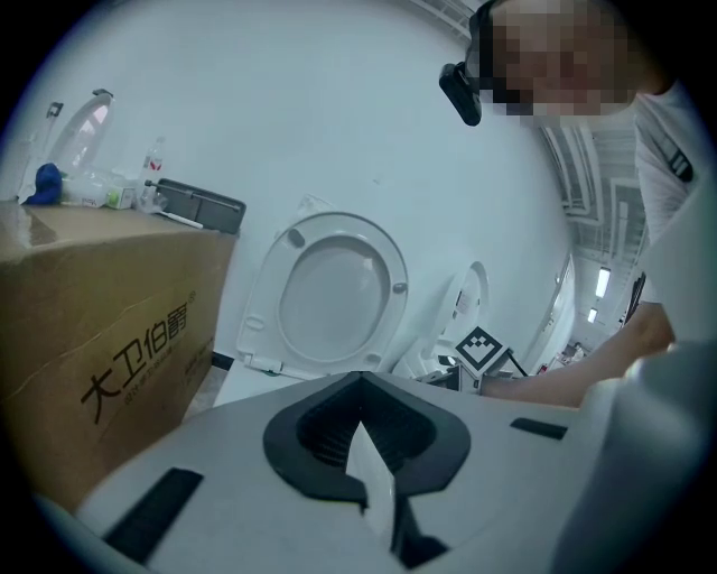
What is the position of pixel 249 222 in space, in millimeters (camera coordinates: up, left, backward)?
(238, 400, -533)

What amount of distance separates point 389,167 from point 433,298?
0.657 m

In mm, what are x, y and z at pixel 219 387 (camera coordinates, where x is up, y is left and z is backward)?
(-442, 619, -557)

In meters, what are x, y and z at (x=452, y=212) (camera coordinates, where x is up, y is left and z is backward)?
(0.376, -0.464, -0.742)

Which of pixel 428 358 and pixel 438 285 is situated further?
pixel 438 285

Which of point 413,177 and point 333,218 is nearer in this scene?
point 333,218

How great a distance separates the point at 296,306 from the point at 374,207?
50.1 cm

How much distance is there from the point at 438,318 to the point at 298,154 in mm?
895

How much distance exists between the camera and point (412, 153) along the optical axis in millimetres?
614

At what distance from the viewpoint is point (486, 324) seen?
2.805 ft

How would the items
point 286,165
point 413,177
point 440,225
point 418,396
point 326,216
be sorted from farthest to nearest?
point 440,225 → point 413,177 → point 286,165 → point 326,216 → point 418,396

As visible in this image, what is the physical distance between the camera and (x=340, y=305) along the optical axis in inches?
15.47

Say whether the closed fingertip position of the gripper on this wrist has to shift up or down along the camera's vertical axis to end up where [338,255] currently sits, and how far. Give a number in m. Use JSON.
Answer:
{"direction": "up", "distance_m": 0.127}

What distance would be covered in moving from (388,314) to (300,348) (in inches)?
8.99

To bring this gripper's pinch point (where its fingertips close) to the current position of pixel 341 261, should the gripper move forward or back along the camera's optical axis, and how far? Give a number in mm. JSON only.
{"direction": "forward", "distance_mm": 267}

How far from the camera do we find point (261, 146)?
45.6 cm

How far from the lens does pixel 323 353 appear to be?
39.6 cm

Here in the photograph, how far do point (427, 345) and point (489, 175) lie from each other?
1.042 m

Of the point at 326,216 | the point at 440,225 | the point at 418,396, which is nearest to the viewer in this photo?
the point at 418,396

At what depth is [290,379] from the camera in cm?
38.4

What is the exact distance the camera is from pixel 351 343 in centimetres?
41.2

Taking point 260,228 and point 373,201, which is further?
point 373,201

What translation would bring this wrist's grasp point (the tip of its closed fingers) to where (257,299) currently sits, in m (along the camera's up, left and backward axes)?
(0.028, 0.217, -0.207)

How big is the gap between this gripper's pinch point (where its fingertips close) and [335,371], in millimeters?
358

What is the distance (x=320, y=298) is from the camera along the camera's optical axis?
1.237 ft

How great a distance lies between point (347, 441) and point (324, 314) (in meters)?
0.310

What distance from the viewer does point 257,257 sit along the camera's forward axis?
0.575 meters
